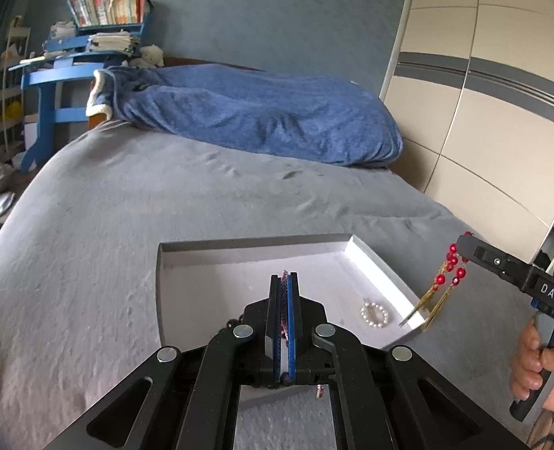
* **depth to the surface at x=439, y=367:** 213 millimeters
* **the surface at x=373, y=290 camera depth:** 322 millimeters
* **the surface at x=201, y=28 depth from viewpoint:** 1172 millimeters
